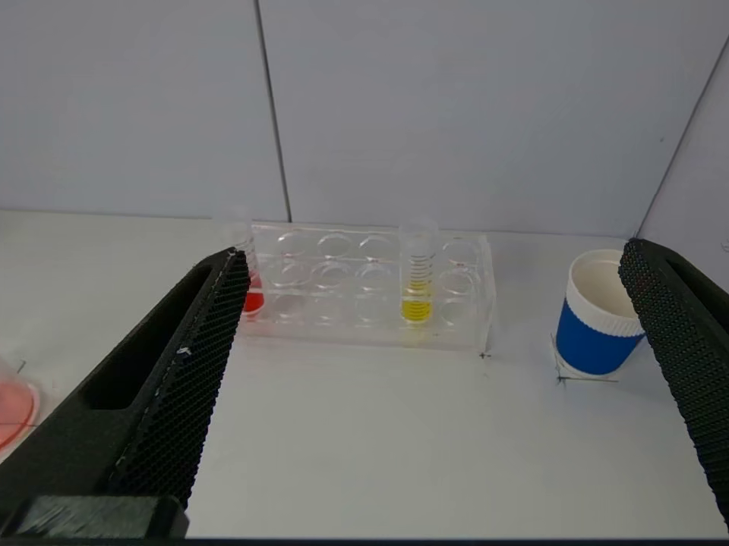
**Question:** From the point at x=93, y=451, how far is the point at x=255, y=466, in centimeters? Answer in a sentence.
**Answer:** It's about 32.2 centimetres.

**Question:** How far into the scene is the point at x=250, y=93, counting from the camera, in centimeters? Tell me briefly.
**Answer:** Around 47.4 centimetres.

**Question:** which is nearer, the point at x=437, y=145 or the point at x=566, y=57
Answer in a sentence.
**Answer:** The point at x=566, y=57 is in front.

**Question:** which of the point at x=93, y=451 and the point at x=95, y=270 does the camera see from farther away
Answer in a sentence.
**Answer:** It's the point at x=95, y=270.

**Question:** What's the camera's distance to the point at x=255, y=466, in centimeters? Answer in a sentence.
**Answer:** Its depth is about 36.8 centimetres.

**Question:** How far does the point at x=610, y=359 lie from the point of view of this shot, in centimeters? Tell me briefly.
**Answer:** Looks like 38.5 centimetres.

